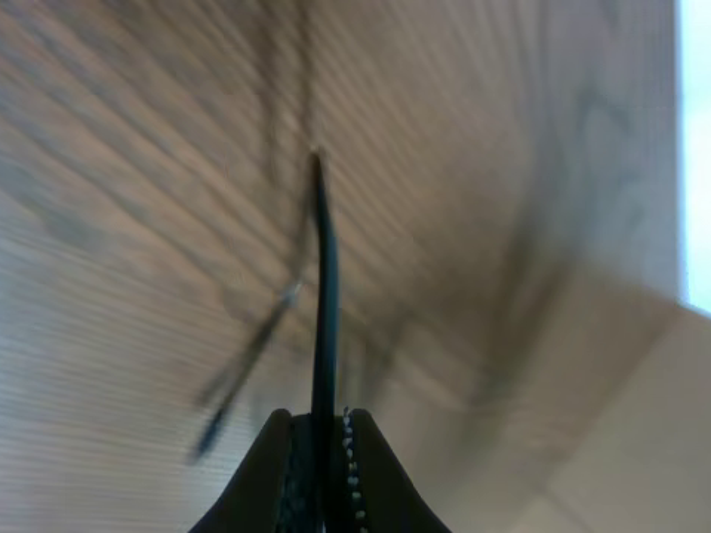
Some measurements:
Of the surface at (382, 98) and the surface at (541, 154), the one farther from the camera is the surface at (541, 154).
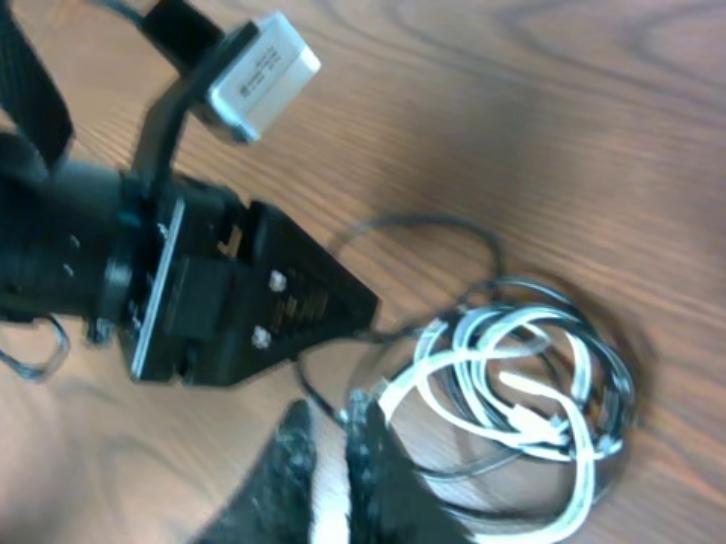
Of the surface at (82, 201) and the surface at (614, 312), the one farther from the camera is the surface at (614, 312).
